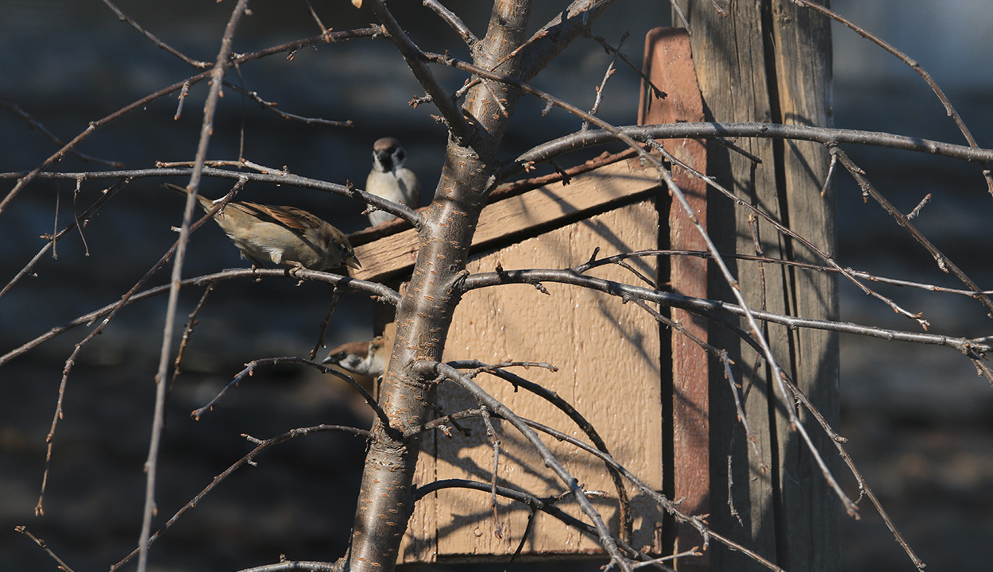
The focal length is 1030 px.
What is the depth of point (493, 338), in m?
0.692
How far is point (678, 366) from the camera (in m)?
0.696
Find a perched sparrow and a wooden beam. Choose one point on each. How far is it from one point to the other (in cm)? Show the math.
Perched sparrow: at (282, 235), depth: about 79.0 cm
Wooden beam: at (519, 215), depth: about 68.6 cm
Difference in the image plane: about 17.9 cm
Depth difference = 79.0 - 68.6 = 10.4 cm
Total distance = sqrt(difference in the image plane^2 + depth difference^2) = sqrt(17.9^2 + 10.4^2) = 20.7 cm
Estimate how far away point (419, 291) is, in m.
0.587
